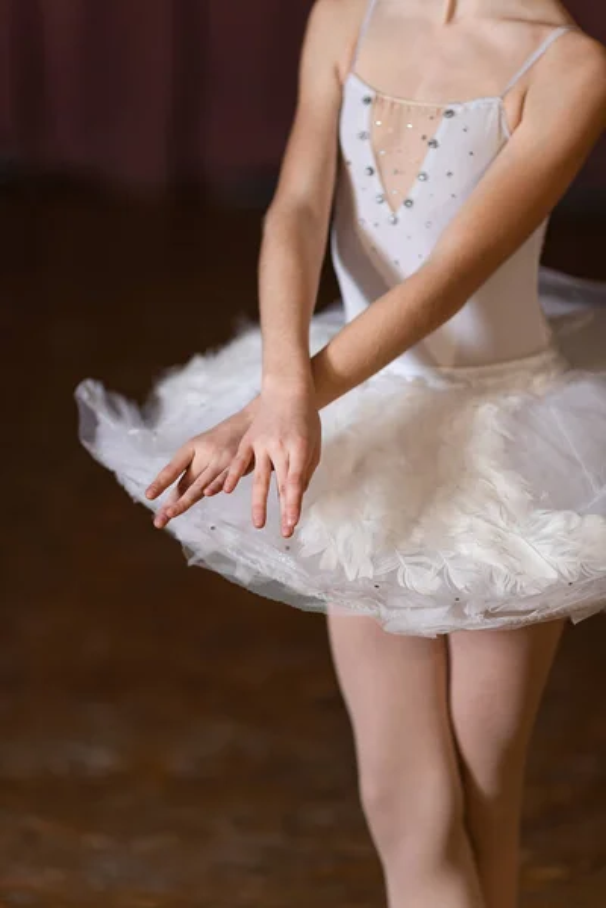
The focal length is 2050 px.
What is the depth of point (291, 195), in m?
2.284
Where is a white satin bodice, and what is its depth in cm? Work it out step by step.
Pixel: (415, 212)
Edges: (352, 70), (485, 363)
Apparent size = √((485 − 352)² + (363 − 70)²) = 322 px
True size ≈ 36.0 cm
Depth = focal length × true size ÷ apparent size = 2050 × 36.0 ÷ 322 = 229.2 cm
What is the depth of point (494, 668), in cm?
222.8
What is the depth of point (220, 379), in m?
2.464
